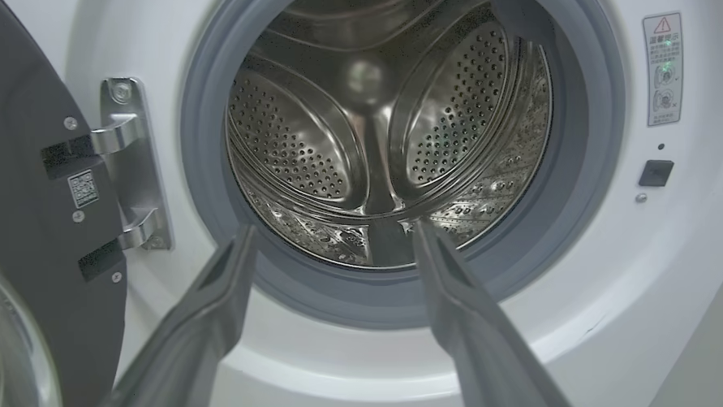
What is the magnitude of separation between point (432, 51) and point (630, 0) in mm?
397

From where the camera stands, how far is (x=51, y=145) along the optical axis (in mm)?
219

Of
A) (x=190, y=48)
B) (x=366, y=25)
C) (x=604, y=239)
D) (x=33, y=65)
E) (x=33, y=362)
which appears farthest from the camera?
(x=366, y=25)

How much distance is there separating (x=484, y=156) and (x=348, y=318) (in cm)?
45.2

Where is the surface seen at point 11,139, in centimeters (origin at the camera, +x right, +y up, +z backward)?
(-18.2, 3.4, -19.8)

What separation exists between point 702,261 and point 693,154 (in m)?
0.102

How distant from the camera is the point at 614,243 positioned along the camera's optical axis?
0.365 metres

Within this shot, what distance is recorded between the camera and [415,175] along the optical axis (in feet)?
2.464

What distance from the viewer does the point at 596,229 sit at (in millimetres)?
359

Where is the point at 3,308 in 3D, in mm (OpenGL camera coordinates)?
(-136, -40, -143)

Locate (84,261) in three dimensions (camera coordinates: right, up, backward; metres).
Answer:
(-0.182, -0.038, -0.254)

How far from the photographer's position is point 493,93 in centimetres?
69.6

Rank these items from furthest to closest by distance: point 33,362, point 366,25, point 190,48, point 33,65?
point 366,25 → point 190,48 → point 33,65 → point 33,362

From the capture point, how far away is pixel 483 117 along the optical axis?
712 mm

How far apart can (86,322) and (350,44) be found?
518 millimetres

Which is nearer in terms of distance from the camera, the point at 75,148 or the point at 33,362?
the point at 33,362

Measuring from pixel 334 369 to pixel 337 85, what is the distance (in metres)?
0.435

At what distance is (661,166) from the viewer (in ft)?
1.089

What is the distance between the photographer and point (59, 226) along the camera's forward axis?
9.12 inches

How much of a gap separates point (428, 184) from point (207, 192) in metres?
0.506

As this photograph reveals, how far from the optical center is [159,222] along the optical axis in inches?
12.81

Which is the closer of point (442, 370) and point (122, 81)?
point (122, 81)

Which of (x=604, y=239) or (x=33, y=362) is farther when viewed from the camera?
(x=604, y=239)
